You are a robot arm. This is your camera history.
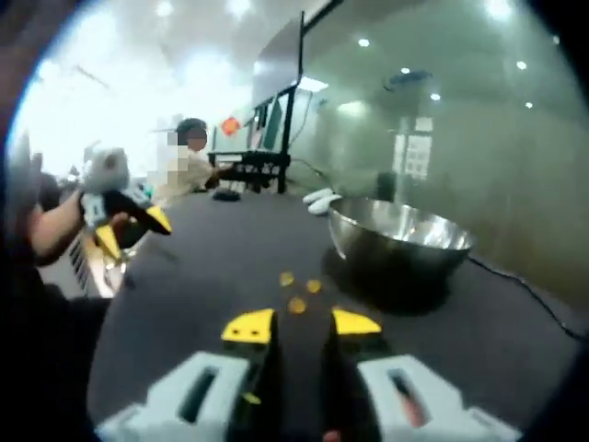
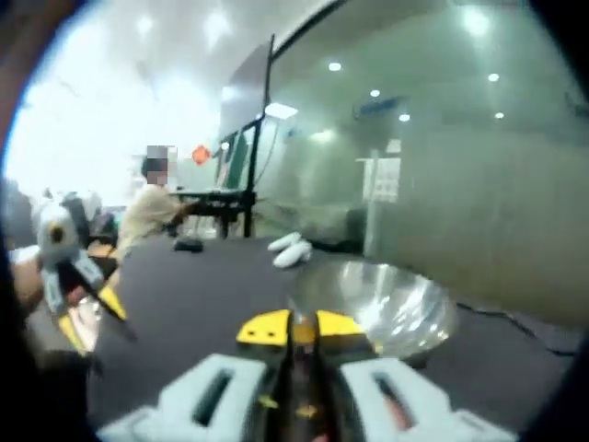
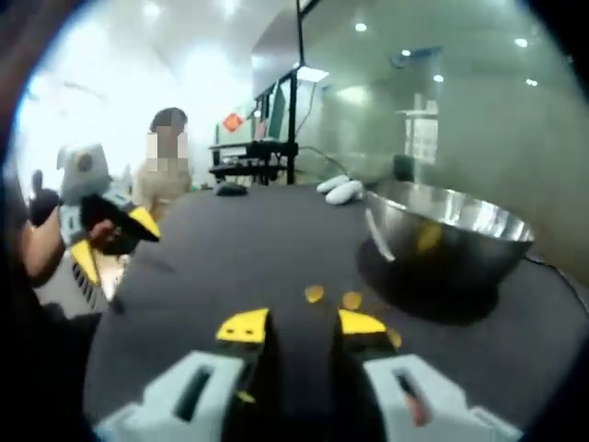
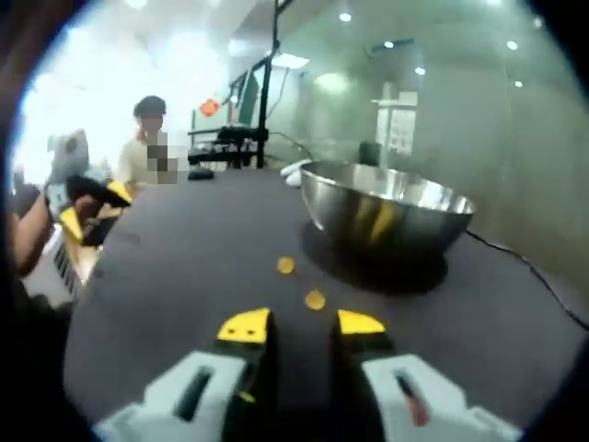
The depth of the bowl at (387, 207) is 11.1 cm.
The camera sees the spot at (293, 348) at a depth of 10.5 cm.
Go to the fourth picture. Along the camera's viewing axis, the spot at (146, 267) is 14.8 cm out.
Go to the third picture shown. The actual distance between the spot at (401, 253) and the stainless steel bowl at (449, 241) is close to 4.2 cm.
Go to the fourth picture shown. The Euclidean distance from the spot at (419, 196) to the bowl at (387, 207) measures 16.7 cm.
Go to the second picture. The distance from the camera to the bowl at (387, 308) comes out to 23.3 cm.
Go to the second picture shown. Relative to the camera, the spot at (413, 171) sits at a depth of 48.6 cm.
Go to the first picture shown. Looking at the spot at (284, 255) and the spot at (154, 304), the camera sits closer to the spot at (154, 304).
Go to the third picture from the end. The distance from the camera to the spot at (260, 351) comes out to 6.3 cm.
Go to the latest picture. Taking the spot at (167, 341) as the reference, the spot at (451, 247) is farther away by 15.8 cm.
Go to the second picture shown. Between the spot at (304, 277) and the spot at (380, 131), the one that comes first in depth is the spot at (304, 277).
